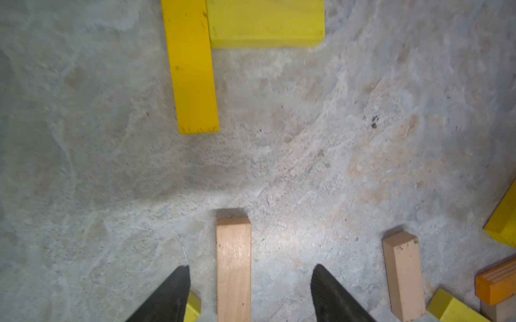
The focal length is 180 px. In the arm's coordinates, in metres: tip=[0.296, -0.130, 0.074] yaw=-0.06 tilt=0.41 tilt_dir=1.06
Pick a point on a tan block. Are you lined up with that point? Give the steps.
Tan block: pixel (233, 267)
Spot straight below the gripper: (239, 229)
Offset right in the picture: about -0.005 m
Offset up in the picture: about -0.031 m
Picture right, in the arm's axes = (cos(yaw), sin(yaw)) = (cos(-0.06), sin(-0.06)) = (0.998, -0.060)
Picture up, in the arm's axes = (-sin(yaw), cos(yaw)) = (0.060, 0.998)
Move = offset right * picture right + offset up * picture up = -0.005 * (0.998, -0.060) + (-0.031) * (0.060, 0.998) = (-0.007, -0.031) m
Target = tip + move = (0.296, -0.130) + (-0.007, -0.031) = (0.289, -0.161) m
Distance to move = sqrt((-0.007)^2 + (-0.031)^2) = 0.032 m
Lined up (within 0.02 m)? 0.032 >= 0.02, so no
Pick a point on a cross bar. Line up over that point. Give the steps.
Cross bar: pixel (264, 25)
Spot straight below the gripper: (239, 229)
Offset right in the picture: about 0.019 m
Offset up in the picture: about 0.143 m
Picture right, in the arm's axes = (cos(yaw), sin(yaw)) = (cos(-0.06), sin(-0.06)) = (0.998, -0.060)
Picture up, in the arm's axes = (-sin(yaw), cos(yaw)) = (0.060, 0.998)
Move = offset right * picture right + offset up * picture up = 0.019 * (0.998, -0.060) + 0.143 * (0.060, 0.998) = (0.028, 0.142) m
Target = tip + move = (0.296, -0.130) + (0.028, 0.142) = (0.324, 0.012) m
Distance to move = sqrt(0.028^2 + 0.142^2) = 0.145 m
Lined up before the move (within 0.02 m)? 0.145 >= 0.02, so no
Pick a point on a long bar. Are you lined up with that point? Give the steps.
Long bar: pixel (192, 67)
Spot straight below the gripper: (239, 229)
Offset right in the picture: about -0.032 m
Offset up in the picture: about 0.113 m
Picture right, in the arm's axes = (cos(yaw), sin(yaw)) = (cos(-0.06), sin(-0.06)) = (0.998, -0.060)
Picture up, in the arm's axes = (-sin(yaw), cos(yaw)) = (0.060, 0.998)
Move = offset right * picture right + offset up * picture up = -0.032 * (0.998, -0.060) + 0.113 * (0.060, 0.998) = (-0.025, 0.115) m
Target = tip + move = (0.296, -0.130) + (-0.025, 0.115) = (0.271, -0.015) m
Distance to move = sqrt((-0.025)^2 + 0.115^2) = 0.118 m
Lined up (within 0.02 m)? 0.118 >= 0.02, so no
